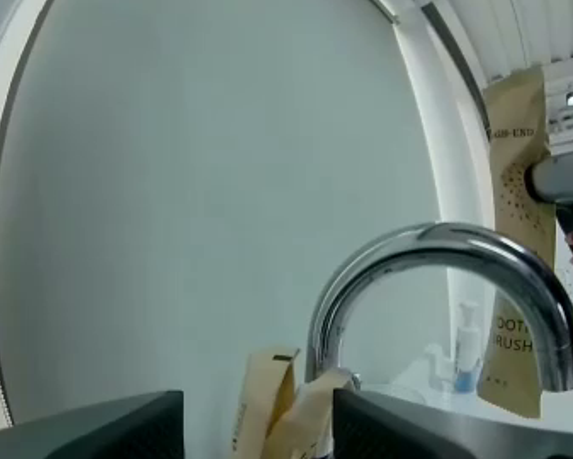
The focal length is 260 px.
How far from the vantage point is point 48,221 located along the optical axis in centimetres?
22.7

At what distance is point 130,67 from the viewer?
0.33 m

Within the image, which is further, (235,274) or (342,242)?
(342,242)

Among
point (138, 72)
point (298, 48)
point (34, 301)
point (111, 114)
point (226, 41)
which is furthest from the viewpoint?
point (298, 48)

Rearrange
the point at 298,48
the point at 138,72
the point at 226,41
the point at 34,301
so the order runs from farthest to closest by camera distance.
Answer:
the point at 298,48
the point at 226,41
the point at 138,72
the point at 34,301

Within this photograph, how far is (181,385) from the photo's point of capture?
0.28 meters

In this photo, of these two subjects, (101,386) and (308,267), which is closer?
(101,386)

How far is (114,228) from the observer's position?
27.7 centimetres

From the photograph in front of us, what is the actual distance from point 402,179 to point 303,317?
70.3 cm

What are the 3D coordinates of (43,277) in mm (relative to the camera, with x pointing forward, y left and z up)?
(211, 270, -45)

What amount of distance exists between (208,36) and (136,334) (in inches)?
21.10

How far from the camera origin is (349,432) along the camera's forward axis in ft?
0.23

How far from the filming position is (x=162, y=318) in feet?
0.95

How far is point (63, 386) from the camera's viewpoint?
0.634 ft

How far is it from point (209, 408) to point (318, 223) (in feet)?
1.30

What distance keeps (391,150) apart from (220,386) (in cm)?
91.3

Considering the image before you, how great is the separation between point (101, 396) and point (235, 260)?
262 millimetres

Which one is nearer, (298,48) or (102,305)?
(102,305)

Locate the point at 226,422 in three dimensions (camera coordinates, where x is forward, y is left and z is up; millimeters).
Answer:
(312, 86, -289)

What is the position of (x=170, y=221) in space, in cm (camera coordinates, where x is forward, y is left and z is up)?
(32.9, 15.6, 1.3)

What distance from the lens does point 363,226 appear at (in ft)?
2.15

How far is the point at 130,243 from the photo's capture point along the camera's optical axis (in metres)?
0.29

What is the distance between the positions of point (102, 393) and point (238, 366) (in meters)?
0.20
